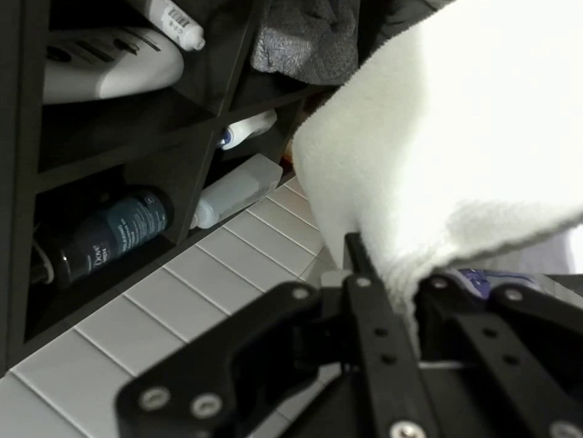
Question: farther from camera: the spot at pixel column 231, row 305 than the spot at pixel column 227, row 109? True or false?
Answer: true

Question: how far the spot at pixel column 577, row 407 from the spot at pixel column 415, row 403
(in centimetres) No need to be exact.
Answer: 3 cm

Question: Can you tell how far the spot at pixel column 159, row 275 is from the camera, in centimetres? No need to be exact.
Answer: 61 cm

